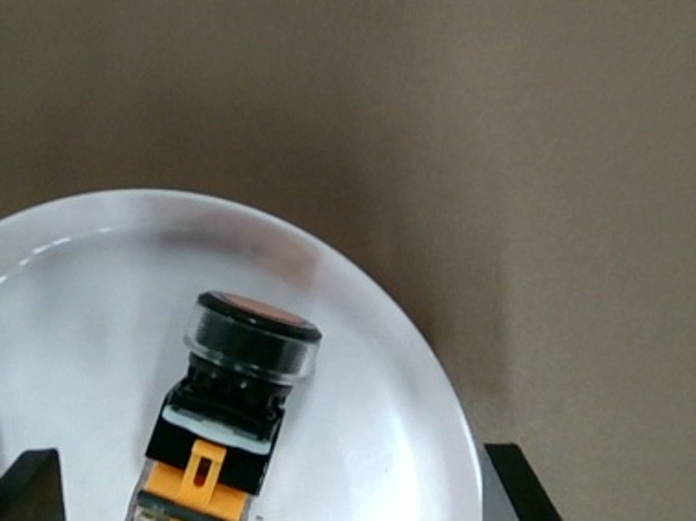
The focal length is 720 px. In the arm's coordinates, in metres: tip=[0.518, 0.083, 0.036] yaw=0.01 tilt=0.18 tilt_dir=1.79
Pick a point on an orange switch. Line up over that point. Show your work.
Orange switch: pixel (216, 453)
Where the gripper would land: (275, 449)
Offset right in the picture: about -0.014 m
Offset up in the picture: about -0.001 m
Picture right, in the arm's axes = (cos(yaw), sin(yaw)) = (cos(0.01), sin(0.01)) = (1.000, 0.010)
Picture up, in the arm's axes = (-sin(yaw), cos(yaw)) = (-0.010, 1.000)
Move = offset right * picture right + offset up * picture up = -0.014 * (1.000, 0.010) + (-0.001) * (-0.010, 1.000) = (-0.014, -0.001) m
New position = tip + move = (0.518, 0.083) + (-0.014, -0.001) = (0.504, 0.082) m
Distance to move = sqrt((-0.014)^2 + (-0.001)^2) = 0.014 m
Already lined up (within 0.02 m)? 0.014 < 0.02, so yes
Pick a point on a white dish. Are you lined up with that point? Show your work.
White dish: pixel (369, 308)
Where the gripper would land: (275, 449)
Offset right in the picture: about 0.024 m
Offset up in the picture: about 0.031 m
Picture right, in the arm's axes = (cos(yaw), sin(yaw)) = (cos(0.01), sin(0.01)) = (1.000, 0.010)
Picture up, in the arm's axes = (-sin(yaw), cos(yaw)) = (-0.010, 1.000)
Move = offset right * picture right + offset up * picture up = 0.024 * (1.000, 0.010) + 0.031 * (-0.010, 1.000) = (0.024, 0.031) m
New position = tip + move = (0.518, 0.083) + (0.024, 0.031) = (0.542, 0.114) m
Distance to move = sqrt(0.024^2 + 0.031^2) = 0.039 m
Lined up (within 0.02 m)? 0.039 >= 0.02, so no
